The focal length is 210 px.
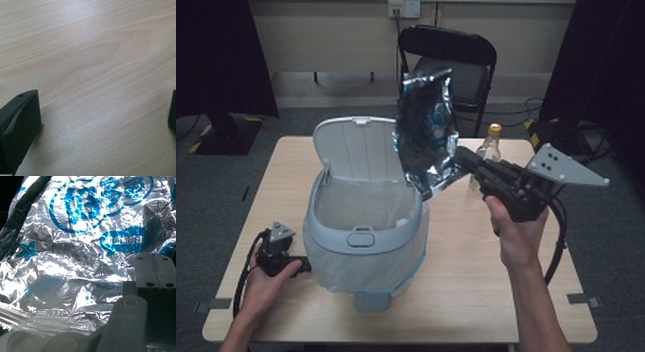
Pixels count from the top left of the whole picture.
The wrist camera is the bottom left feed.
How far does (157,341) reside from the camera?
0.256ft

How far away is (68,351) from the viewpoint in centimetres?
5.7

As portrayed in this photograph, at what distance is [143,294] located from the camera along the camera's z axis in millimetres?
78

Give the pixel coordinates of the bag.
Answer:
[93, 229]

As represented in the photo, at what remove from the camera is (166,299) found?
7.5 centimetres

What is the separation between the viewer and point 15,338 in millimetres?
294

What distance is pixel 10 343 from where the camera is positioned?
27.8 cm

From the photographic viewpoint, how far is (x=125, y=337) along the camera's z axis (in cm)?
5.6
